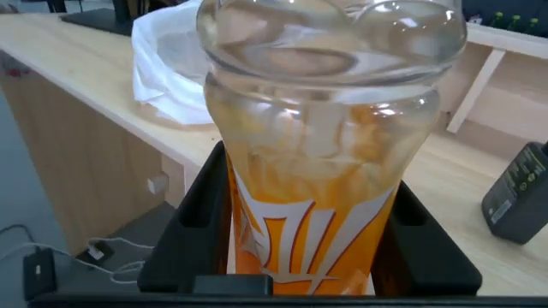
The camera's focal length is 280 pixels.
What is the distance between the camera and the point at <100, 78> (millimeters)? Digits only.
543
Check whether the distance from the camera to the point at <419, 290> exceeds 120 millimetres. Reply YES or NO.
NO
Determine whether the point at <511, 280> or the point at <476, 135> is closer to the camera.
point at <511, 280>
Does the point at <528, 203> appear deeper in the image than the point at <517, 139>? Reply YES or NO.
NO
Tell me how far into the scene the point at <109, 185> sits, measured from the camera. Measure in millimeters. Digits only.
1180
